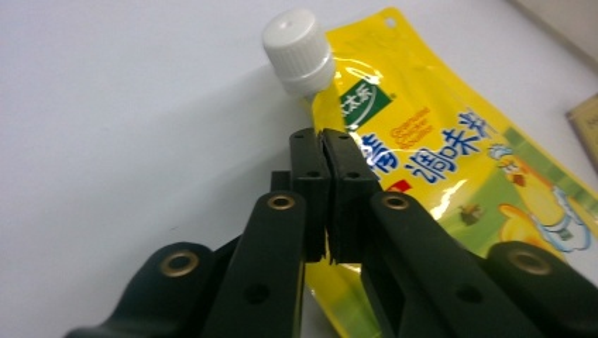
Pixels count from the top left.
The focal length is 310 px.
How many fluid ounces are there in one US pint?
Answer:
16 US fluid ounces
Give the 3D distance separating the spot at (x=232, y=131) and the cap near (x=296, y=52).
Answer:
~2.2 inches.
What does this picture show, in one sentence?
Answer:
A black gripper is positioned over a yellow, white-capped pouch with a cartoon chicken on it, on a white surface.
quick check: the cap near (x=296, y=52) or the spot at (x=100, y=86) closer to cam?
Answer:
The cap near (x=296, y=52).
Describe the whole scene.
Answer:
A yellow pouch with a white screw cap and blue Chinese lettering lies on a plain white surface. Black gripper jaws with brass-coloured rings at their joints reach in from the bottom of the view, over part of the pouch. At the right edge, a small part of a brownish object is visible.
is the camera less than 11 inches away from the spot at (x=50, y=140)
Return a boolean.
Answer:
True
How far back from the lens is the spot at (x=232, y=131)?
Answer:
~5.6 inches.
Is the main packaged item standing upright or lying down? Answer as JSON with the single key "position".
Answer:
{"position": "lying down"}
